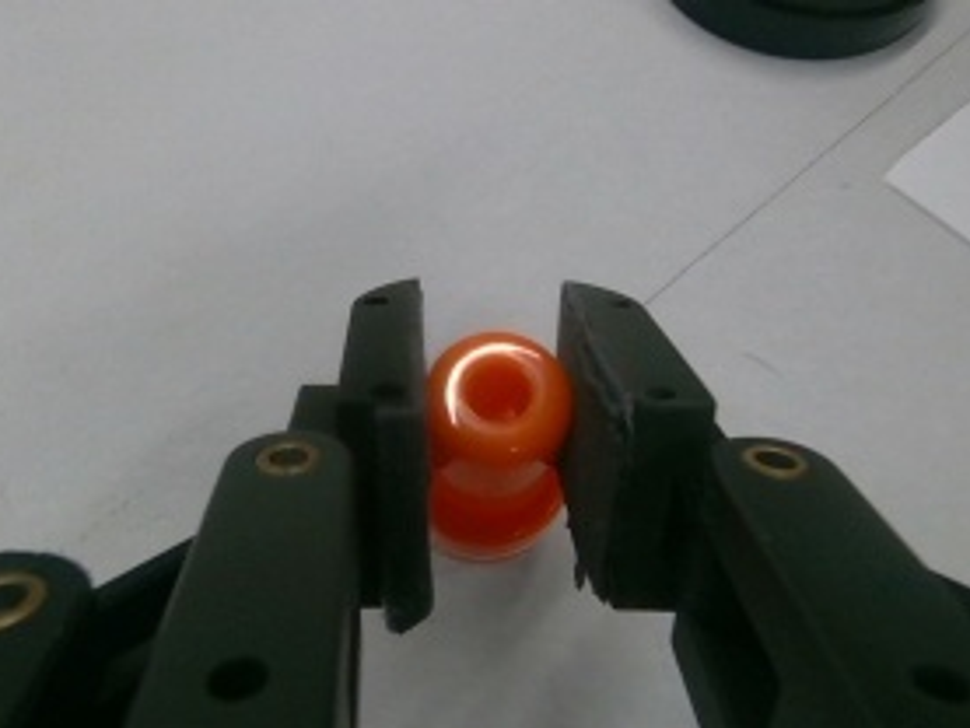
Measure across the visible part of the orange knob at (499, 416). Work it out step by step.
Physical span ~ 3.2 cm
Edge pixels: (499, 334), (499, 558)
Span in the image = 558 - 334 = 224 px
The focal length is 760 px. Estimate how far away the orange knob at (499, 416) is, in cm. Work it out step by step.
Distance from the camera = focal length * physical span / span in the image = 760 * 3.2 / 224 = 10.9 cm
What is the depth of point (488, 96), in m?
0.17
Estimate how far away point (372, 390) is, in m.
0.09
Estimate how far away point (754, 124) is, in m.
0.17
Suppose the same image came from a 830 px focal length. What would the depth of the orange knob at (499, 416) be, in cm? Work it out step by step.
Distance from the camera = focal length * physical span / span in the image = 830 * 3.2 / 224 = 11.9 cm
